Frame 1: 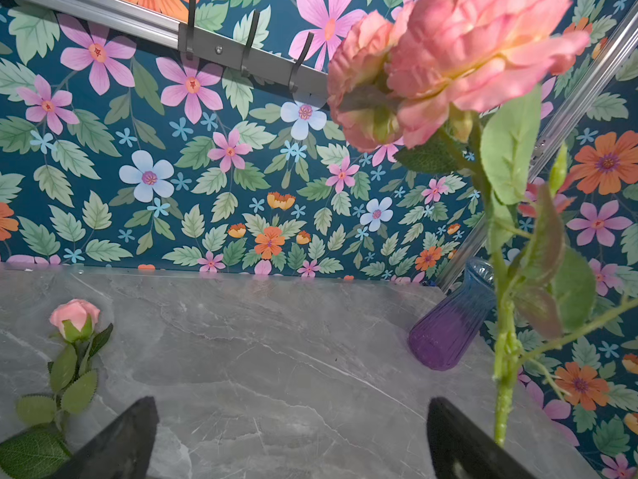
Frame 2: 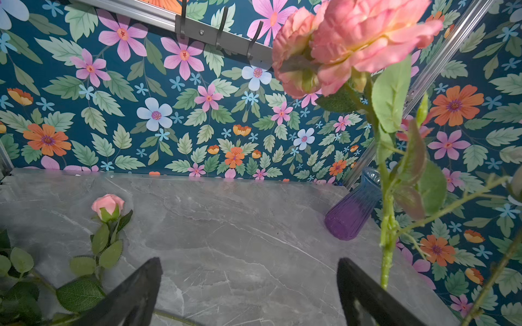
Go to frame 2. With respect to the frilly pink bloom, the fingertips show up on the left side of the frame.
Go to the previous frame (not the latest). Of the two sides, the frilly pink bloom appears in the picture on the right.
